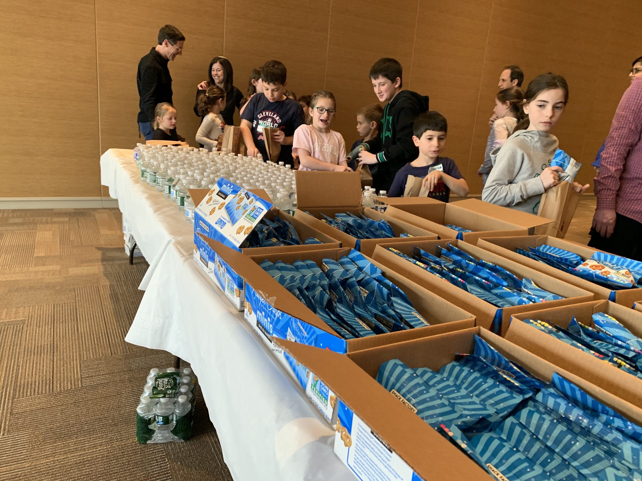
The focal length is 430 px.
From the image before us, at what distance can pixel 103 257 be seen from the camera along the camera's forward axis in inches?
120

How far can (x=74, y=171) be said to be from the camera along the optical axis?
4.16 meters

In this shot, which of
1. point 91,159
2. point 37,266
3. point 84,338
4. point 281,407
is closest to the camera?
point 281,407

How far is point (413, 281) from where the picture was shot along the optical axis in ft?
2.92

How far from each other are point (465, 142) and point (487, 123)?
20.1 inches

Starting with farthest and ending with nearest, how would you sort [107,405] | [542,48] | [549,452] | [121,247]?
[542,48]
[121,247]
[107,405]
[549,452]

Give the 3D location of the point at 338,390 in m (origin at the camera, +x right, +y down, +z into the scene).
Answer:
(0.02, 0.17, 0.49)

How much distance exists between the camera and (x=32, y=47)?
3742mm

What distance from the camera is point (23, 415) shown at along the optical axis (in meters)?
1.57

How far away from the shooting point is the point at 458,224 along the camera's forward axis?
1.60 m

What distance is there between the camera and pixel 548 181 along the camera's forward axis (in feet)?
5.14

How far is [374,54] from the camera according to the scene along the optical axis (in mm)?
5277

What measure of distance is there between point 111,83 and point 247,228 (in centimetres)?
392

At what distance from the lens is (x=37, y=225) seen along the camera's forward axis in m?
3.58

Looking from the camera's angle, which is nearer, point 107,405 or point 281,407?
point 281,407

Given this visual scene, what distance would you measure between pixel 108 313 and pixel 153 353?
0.48 m

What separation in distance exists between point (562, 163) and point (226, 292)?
131 centimetres

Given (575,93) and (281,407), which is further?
(575,93)

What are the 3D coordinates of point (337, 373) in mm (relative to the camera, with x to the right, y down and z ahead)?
(20, 163, 525)

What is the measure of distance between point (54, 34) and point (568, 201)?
14.0 feet

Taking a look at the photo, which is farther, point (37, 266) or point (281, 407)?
point (37, 266)

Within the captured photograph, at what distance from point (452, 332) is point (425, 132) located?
164 centimetres

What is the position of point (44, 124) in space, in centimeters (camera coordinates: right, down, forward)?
(-254, -107, 395)
